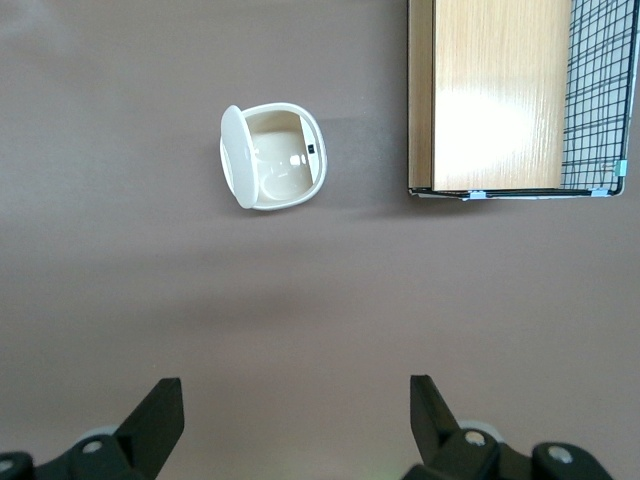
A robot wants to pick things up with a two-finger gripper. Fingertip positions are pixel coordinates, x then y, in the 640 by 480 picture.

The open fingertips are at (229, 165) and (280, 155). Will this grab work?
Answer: Yes

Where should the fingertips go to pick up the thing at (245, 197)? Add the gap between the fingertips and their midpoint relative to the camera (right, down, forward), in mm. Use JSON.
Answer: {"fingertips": [[213, 163], [269, 149]], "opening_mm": 64, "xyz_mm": [-91, -92, 421]}

